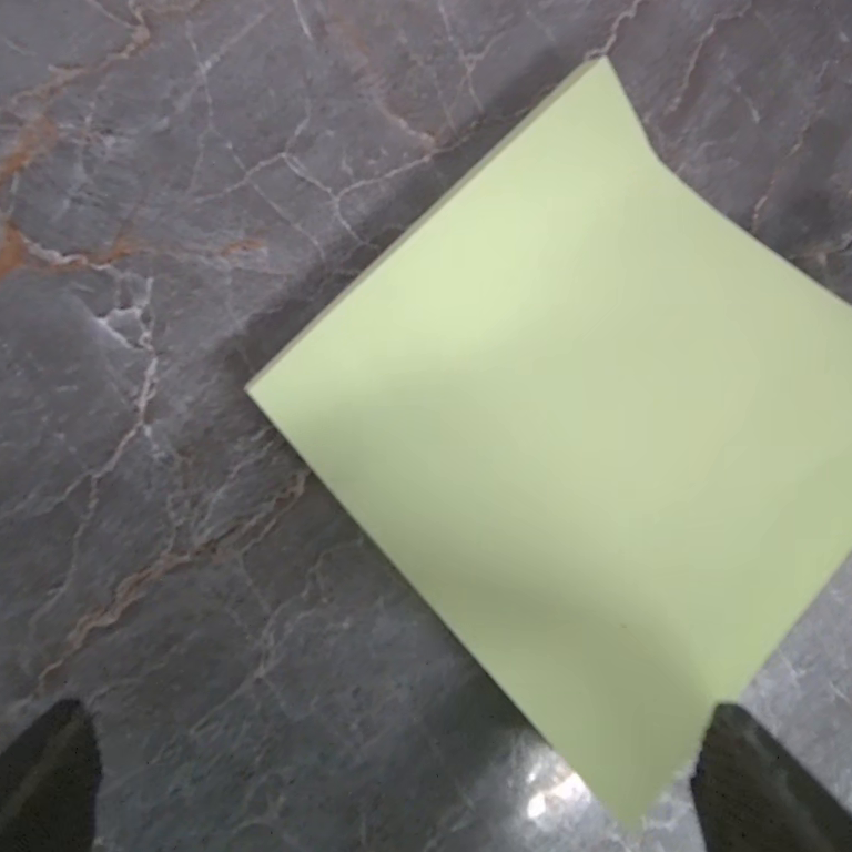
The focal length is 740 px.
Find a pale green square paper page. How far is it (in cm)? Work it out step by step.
Pixel: (609, 425)
Edge pixels: (391, 248), (804, 607)
Apparent size = √((804 - 391)² + (607 - 248)²) = 547 px
True size ≈ 8.9 cm
Distance from the camera = focal length × true size / apparent size = 740 × 8.9 / 547 = 12.0 cm
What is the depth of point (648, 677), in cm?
11.8
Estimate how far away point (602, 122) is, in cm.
12.9
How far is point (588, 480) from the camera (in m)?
0.119
